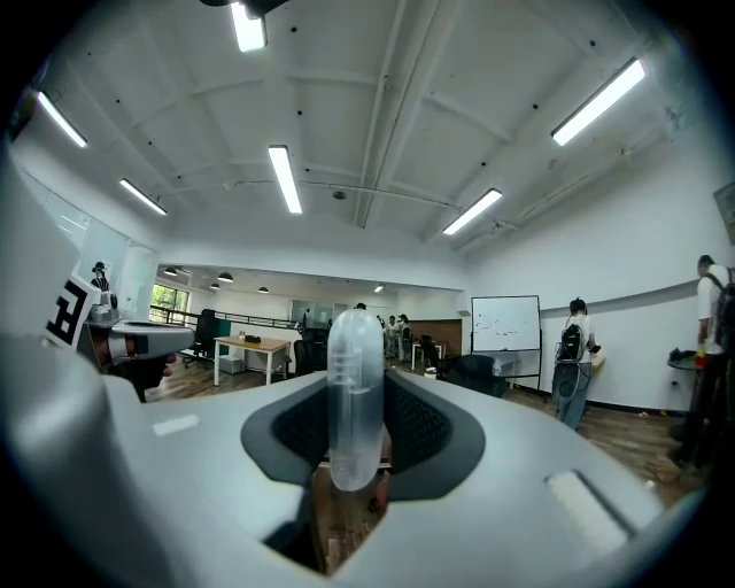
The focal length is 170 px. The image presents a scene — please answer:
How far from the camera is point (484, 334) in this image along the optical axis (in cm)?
242.5

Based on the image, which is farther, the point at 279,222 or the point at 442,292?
the point at 442,292

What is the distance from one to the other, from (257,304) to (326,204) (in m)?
4.88

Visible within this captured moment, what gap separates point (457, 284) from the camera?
3.98 meters

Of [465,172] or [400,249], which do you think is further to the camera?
[400,249]

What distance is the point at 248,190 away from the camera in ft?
9.30

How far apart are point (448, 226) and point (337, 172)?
2.00 metres

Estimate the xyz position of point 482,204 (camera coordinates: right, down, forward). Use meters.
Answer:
(1.522, -1.118, 1.917)

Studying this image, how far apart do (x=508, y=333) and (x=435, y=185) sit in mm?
2676

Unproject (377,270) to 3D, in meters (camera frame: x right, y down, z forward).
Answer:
(0.194, -0.404, 3.707)

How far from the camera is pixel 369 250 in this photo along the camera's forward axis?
3744 mm

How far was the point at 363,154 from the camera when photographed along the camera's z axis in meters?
2.12

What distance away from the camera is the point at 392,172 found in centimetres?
224.3

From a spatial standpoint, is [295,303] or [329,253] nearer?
[329,253]

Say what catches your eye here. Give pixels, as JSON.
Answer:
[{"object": "calculator", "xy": [354, 391]}]

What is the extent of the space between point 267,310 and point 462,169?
7012 millimetres

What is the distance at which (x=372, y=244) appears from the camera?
3.78m

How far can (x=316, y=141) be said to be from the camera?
1910mm
